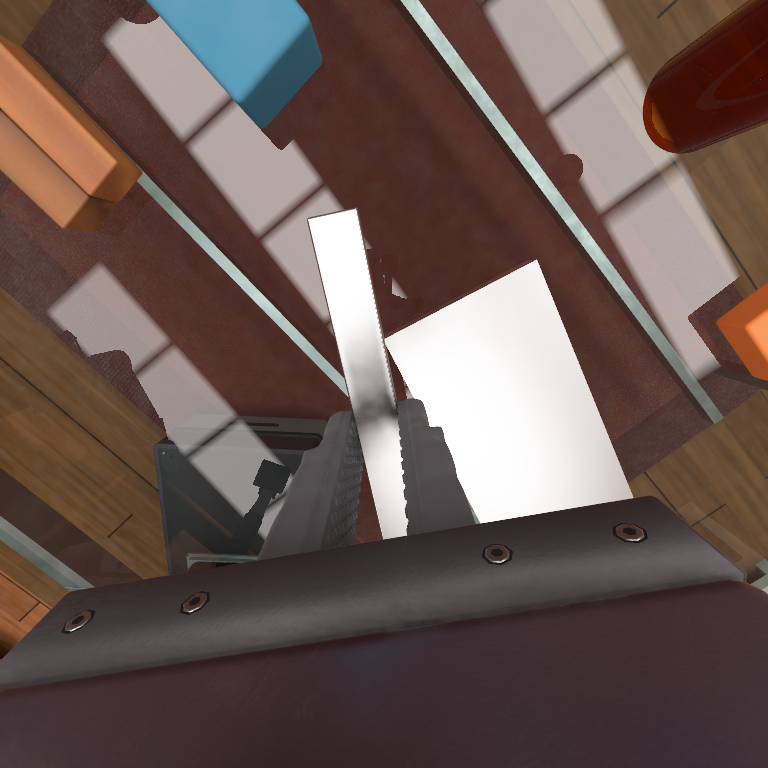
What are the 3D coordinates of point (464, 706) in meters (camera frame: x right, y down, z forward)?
(0.009, 0.034, 0.043)

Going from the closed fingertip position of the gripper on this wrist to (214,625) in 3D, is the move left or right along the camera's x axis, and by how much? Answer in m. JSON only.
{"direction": "left", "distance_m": 0.024}

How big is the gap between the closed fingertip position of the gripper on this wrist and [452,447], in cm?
14.6

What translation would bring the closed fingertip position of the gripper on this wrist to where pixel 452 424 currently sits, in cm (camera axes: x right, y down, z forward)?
(5.5, 1.1, 12.7)

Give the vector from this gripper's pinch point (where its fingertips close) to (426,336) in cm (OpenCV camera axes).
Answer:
(3.3, -5.5, 10.8)

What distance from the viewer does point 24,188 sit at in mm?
259

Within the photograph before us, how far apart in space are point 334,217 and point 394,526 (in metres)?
0.139

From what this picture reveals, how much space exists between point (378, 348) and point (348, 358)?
0.013 meters

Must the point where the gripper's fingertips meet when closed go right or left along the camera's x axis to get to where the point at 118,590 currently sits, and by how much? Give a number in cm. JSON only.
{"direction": "left", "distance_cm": 4.7}

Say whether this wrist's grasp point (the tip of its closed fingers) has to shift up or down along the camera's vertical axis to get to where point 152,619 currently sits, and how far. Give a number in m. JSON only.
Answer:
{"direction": "down", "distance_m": 0.017}

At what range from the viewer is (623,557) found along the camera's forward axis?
58 millimetres

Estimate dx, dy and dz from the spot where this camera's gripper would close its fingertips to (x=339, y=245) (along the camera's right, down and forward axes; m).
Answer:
(-0.016, -0.075, -0.029)

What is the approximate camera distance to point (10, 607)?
4.610 ft

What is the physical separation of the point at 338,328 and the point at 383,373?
0.087ft

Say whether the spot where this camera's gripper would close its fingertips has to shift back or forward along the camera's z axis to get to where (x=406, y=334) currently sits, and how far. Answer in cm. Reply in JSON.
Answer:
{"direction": "forward", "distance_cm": 10.8}

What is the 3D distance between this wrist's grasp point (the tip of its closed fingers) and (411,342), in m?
0.123

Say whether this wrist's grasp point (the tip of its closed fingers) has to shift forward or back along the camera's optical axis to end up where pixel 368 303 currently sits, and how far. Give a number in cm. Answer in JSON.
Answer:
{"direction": "back", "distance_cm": 2.2}

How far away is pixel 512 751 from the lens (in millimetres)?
38

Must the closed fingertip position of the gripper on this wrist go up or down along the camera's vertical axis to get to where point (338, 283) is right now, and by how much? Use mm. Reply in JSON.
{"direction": "up", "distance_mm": 61}

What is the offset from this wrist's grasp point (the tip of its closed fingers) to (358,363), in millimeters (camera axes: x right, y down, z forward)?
(-9, -29, -16)
